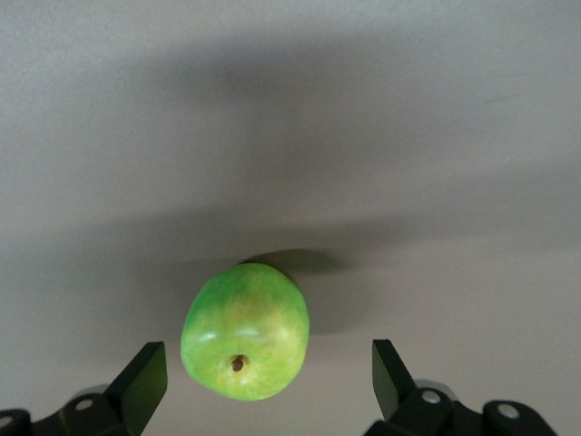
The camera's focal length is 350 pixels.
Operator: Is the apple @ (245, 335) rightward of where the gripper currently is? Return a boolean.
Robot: false
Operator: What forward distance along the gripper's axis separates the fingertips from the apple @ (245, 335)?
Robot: 3.3 cm
